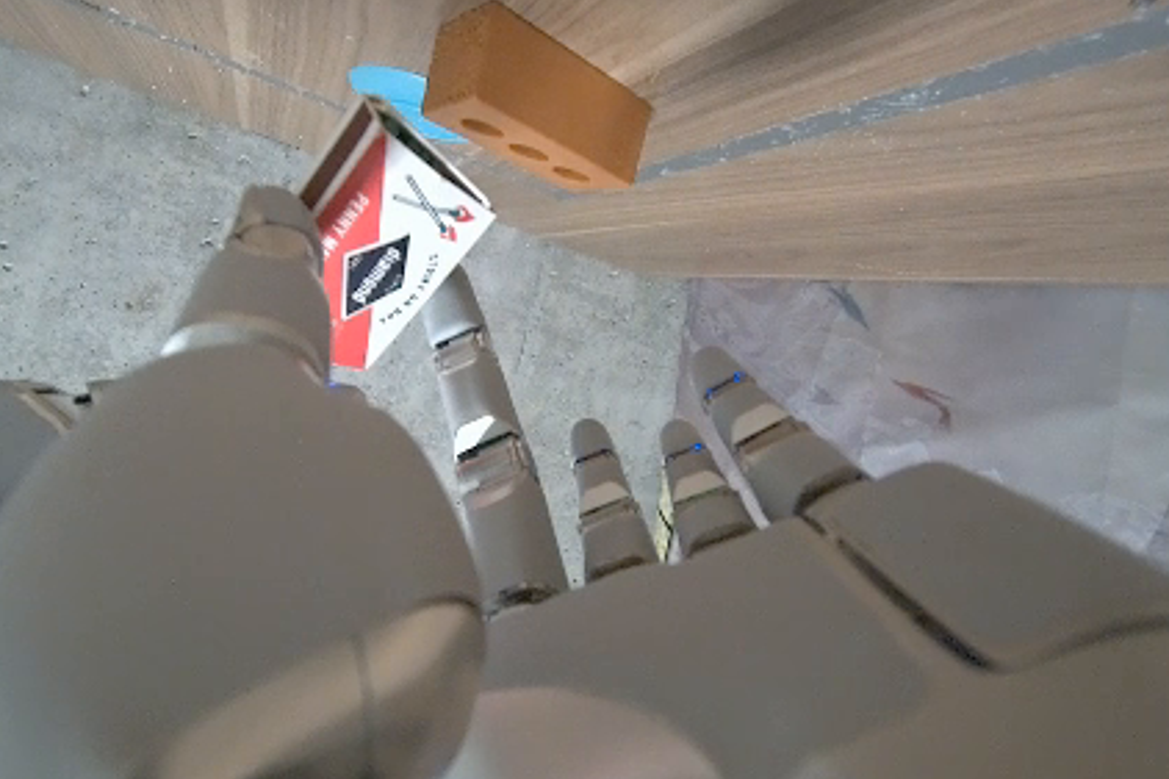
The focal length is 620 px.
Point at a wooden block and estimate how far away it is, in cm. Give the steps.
Location: (519, 95)
Edges: (436, 45), (638, 154)
Size in the image = √((638 − 436)² + (154 − 45)²) = 230 px
Physical size ≈ 10.7 cm
Depth = focal length × physical size / size in the image = 620 × 10.7 / 230 = 28.8 cm
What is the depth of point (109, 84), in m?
0.60
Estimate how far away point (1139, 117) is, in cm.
21.2
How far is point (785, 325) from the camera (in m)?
0.61
